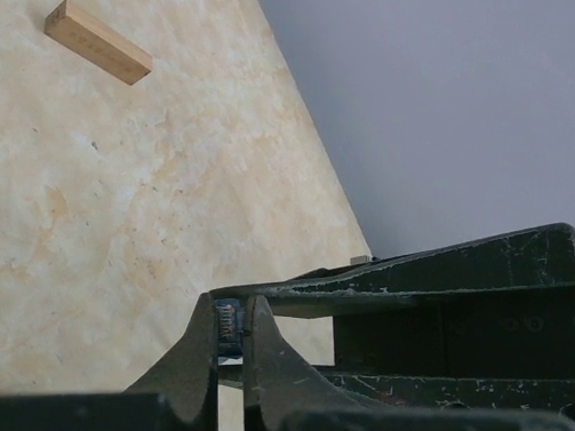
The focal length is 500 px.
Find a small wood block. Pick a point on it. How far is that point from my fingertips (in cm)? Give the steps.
Where the fingertips would meet: pixel (235, 308), depth ≈ 14.9 cm
Small wood block: pixel (74, 26), depth ≈ 32.7 cm
Ahead = object depth − fingertip depth = 32.7 − 14.9 = 17.8 cm
Right of the fingertips ≈ -10.7 cm
Down from the fingertips ≈ -16.4 cm
Straight-line distance = √(ahead² + right² + down²) = √(17.8² + (-10.7)² + (-16.4)²) = 26.5 cm
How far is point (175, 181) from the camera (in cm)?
39.6
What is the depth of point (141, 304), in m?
0.331
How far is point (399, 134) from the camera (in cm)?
66.1
